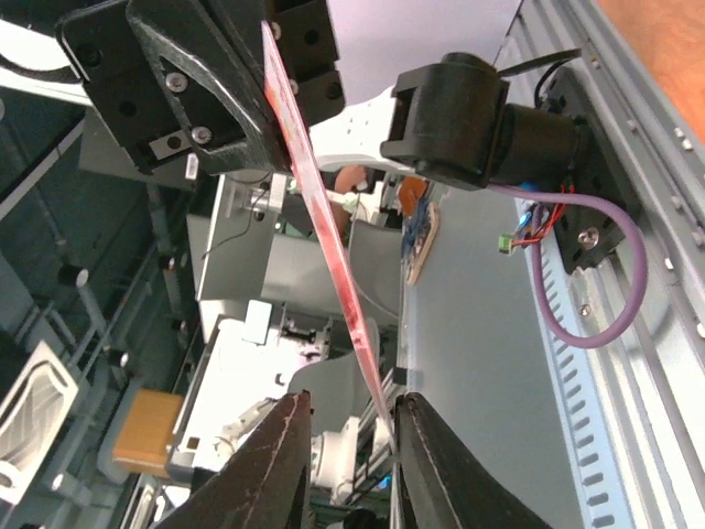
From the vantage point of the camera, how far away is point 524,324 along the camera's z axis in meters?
0.377

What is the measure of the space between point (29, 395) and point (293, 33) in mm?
3815

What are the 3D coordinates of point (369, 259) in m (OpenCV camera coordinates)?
(0.047, -0.004, 1.009)

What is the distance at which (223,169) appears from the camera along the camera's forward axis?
162 mm

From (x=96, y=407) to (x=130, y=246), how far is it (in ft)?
5.202

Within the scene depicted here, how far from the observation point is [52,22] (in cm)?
20.0

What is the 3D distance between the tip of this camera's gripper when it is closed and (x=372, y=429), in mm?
822

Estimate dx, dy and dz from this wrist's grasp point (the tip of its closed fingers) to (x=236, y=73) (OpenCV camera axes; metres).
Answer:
(-0.032, -0.087, 0.026)

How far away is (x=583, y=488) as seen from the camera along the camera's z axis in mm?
263

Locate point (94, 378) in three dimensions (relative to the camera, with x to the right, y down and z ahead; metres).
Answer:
(-2.453, 1.126, 4.125)

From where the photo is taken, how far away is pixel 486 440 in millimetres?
404

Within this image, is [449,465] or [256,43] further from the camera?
[256,43]

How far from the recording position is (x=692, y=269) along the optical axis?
0.222 metres

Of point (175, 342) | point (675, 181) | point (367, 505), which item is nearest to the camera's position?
point (675, 181)

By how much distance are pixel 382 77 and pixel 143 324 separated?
4.836 meters

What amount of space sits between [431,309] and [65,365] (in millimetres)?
4139

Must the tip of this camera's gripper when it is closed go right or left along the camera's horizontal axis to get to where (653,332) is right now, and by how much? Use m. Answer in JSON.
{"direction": "right", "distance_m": 0.168}

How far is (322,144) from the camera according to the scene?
43.4 cm

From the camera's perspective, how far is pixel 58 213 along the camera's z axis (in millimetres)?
3376

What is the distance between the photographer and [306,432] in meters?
0.092

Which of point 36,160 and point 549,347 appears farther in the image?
point 36,160

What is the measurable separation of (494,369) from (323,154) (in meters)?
0.270

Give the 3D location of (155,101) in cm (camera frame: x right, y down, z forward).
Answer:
(-7.9, -6.5, 17.5)

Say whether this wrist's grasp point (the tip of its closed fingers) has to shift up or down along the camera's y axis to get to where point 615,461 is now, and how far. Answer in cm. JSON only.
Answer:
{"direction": "down", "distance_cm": 8.0}

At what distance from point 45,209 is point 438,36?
140.15 inches

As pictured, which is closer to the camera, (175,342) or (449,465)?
(449,465)

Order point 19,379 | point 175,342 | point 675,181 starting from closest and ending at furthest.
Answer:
point 675,181, point 19,379, point 175,342
